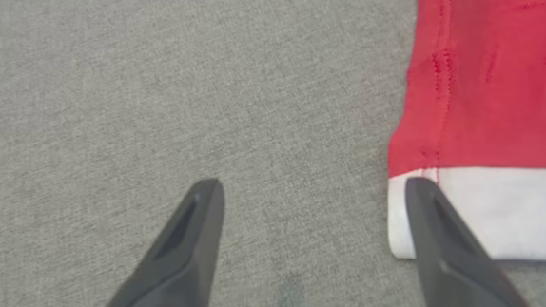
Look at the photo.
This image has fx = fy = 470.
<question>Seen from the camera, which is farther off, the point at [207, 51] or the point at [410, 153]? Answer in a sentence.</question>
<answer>When the point at [207, 51] and the point at [410, 153] are compared by camera distance, the farther is the point at [207, 51].</answer>
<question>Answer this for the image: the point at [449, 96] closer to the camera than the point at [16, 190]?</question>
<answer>Yes.</answer>
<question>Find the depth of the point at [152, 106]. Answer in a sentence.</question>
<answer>From the viewpoint of this photo, the point at [152, 106] is 8.1 in away.</answer>
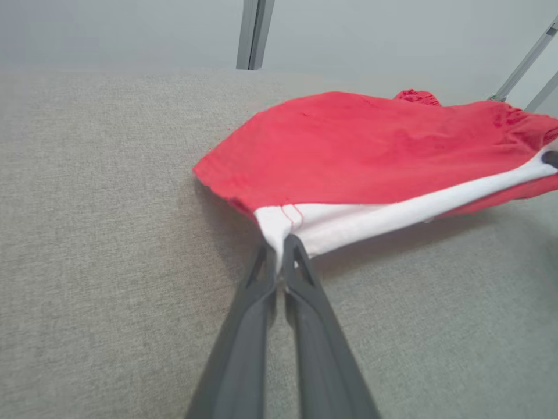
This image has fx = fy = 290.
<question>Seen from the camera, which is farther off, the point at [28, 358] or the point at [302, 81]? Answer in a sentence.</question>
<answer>When the point at [28, 358] and the point at [302, 81] are compared by camera distance, the farther is the point at [302, 81].</answer>
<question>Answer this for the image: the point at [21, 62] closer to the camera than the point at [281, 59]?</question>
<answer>Yes.</answer>
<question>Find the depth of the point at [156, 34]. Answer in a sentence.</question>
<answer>From the viewpoint of this photo, the point at [156, 34] is 21.0 in away.</answer>
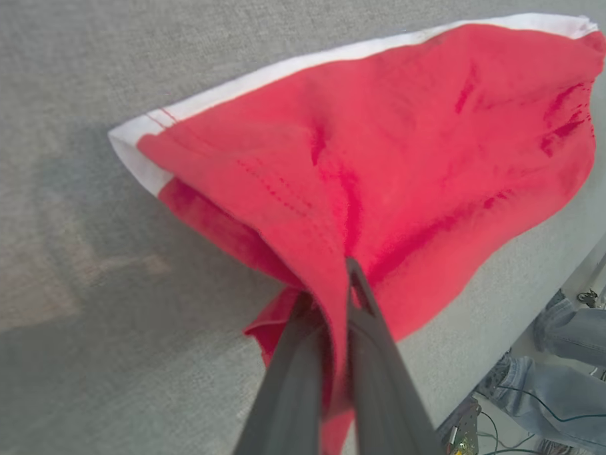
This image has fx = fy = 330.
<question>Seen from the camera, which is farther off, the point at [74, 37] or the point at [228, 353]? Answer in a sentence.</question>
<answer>When the point at [74, 37] and the point at [228, 353] are compared by camera distance, the farther is the point at [228, 353].</answer>
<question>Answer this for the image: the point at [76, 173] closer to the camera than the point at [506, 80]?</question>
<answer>Yes.</answer>
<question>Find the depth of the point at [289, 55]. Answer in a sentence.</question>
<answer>From the viewpoint of this photo, the point at [289, 55] is 6.7 in away.</answer>
